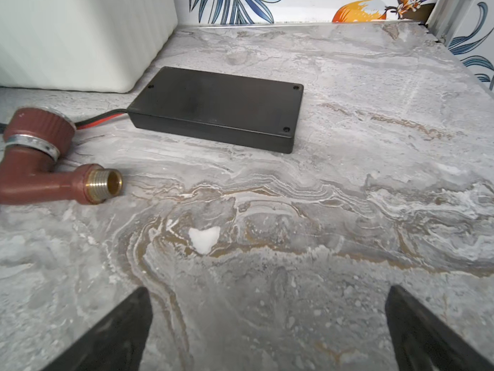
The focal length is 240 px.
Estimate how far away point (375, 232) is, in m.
0.17
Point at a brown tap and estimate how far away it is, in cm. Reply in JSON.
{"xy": [25, 173], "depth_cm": 16.7}
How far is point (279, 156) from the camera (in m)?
0.21
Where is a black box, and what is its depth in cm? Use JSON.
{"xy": [221, 106], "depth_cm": 20.6}
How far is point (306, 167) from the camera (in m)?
0.20
